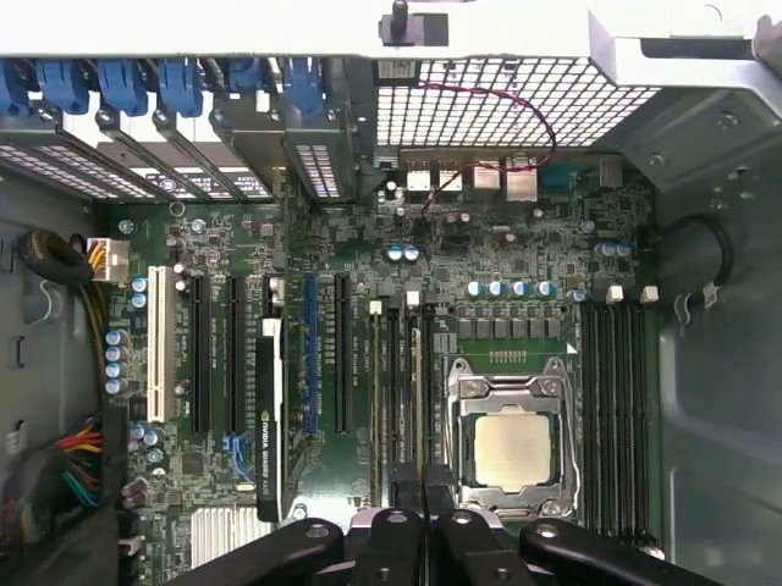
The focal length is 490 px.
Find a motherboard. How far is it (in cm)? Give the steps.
Position in the image: (321, 350)
Edge pixels: (112, 393), (653, 345)
Apparent size = sqrt((653 - 112)^2 + (393 - 345)^2) = 543 px
Physical size ≈ 31.3 cm
Depth = focal length * physical size / apparent size = 490 * 31.3 / 543 = 28.2 cm
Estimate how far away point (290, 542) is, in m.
0.100
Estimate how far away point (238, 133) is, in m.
0.175
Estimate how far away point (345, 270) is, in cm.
28.3
